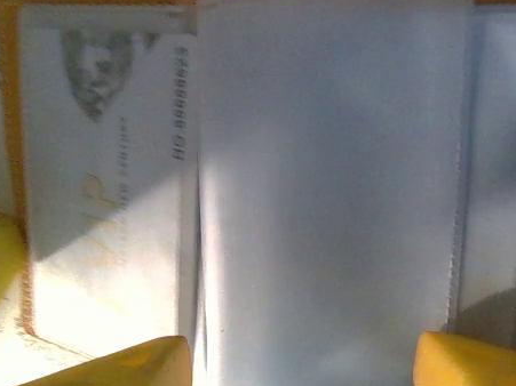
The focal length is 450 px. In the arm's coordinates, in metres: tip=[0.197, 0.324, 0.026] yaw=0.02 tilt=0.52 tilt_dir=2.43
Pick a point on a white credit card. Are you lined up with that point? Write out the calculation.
White credit card: at (108, 94)
Going straight down, the gripper lands at: (315, 346)
Error right in the image ≈ -0.051 m
Error up in the image ≈ 0.058 m
Image right, in the arm's axes = (cos(yaw), sin(yaw)) = (cos(0.02), sin(0.02)) = (1.000, 0.020)
Image up, in the arm's axes = (-sin(yaw), cos(yaw)) = (-0.020, 1.000)
Move = error right × image right + error up × image up = -0.051 × (1.000, 0.020) + 0.058 × (-0.020, 1.000) = (-0.052, 0.057) m
Target = tip + move = (0.197, 0.324) + (-0.052, 0.057) = (0.145, 0.381) m
Length of the move = √((-0.052)² + 0.057²) = 0.077 m
Lined up (within 0.02 m)? 0.077 ≥ 0.02, so no
